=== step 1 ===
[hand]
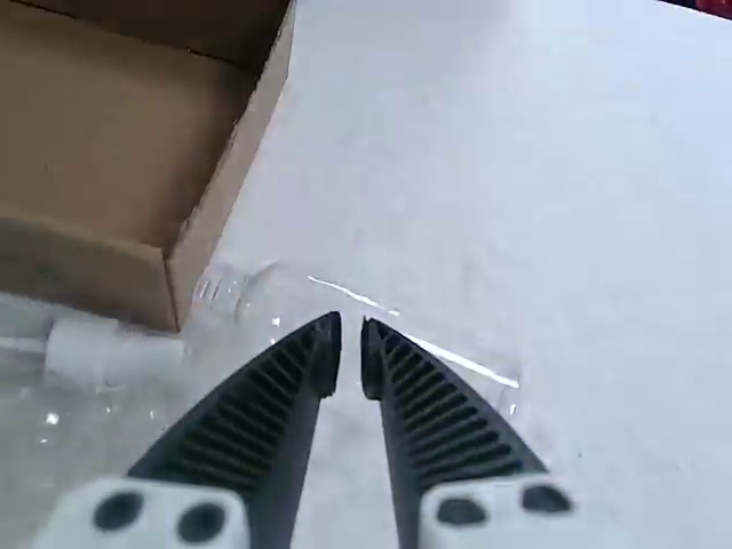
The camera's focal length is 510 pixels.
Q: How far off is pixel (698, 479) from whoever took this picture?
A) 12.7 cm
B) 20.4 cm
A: B
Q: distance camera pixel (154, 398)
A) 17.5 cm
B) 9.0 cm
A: A
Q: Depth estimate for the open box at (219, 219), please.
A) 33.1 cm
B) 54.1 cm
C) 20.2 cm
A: C
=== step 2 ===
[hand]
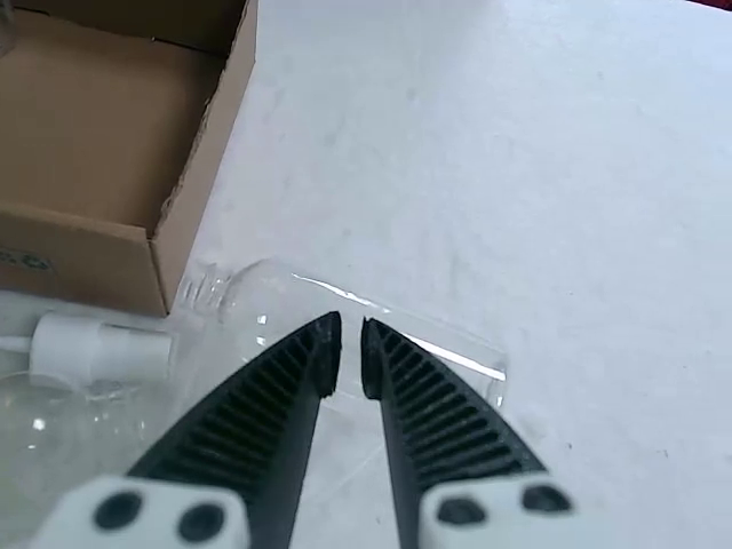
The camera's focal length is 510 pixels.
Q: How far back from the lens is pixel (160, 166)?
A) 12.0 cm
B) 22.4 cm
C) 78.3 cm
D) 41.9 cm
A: B
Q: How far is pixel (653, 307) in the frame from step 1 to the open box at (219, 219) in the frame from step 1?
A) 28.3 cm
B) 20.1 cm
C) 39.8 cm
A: B
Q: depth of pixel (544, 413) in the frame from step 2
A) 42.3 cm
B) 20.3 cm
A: B
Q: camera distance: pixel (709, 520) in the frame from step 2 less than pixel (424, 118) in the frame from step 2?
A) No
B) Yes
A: B
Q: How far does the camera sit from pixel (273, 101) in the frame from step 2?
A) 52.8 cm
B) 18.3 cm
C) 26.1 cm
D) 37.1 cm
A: C
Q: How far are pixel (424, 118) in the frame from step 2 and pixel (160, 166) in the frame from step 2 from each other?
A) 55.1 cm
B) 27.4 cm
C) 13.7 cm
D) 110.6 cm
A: C
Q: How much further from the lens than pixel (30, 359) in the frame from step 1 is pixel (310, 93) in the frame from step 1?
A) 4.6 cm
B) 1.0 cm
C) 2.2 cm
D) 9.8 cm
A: D
